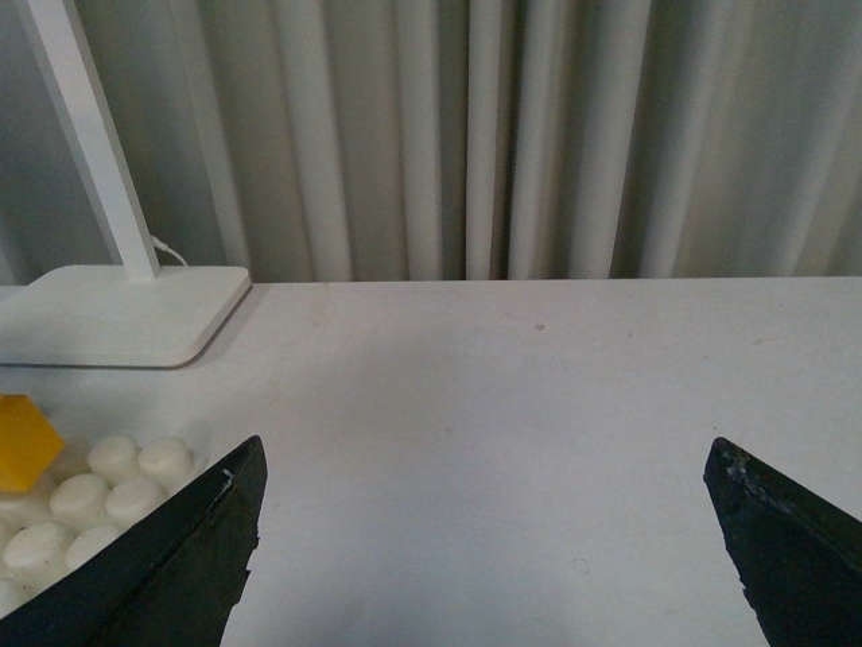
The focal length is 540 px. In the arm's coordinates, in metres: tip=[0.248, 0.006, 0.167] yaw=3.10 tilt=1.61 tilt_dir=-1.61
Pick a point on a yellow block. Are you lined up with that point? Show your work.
Yellow block: at (31, 444)
Going straight down, the gripper lands: below the picture
Offset right in the picture ≈ -0.197 m
Offset up in the picture ≈ 0.114 m
Picture right, in the arm's axes = (cos(yaw), sin(yaw)) = (cos(3.10), sin(3.10)) = (-0.999, 0.042)
Picture up, in the arm's axes = (-sin(yaw), cos(yaw)) = (-0.042, -0.999)
Move = offset right · picture right + offset up · picture up = -0.197 · (-0.999, 0.042) + 0.114 · (-0.042, -0.999) = (0.192, -0.122) m
New position = tip + move = (0.248, 0.006) + (0.192, -0.122) = (0.440, -0.116) m
Distance to move = √(0.192² + (-0.122)²) = 0.227 m
Lined up (within 0.02 m)? 0.227 ≥ 0.02, so no
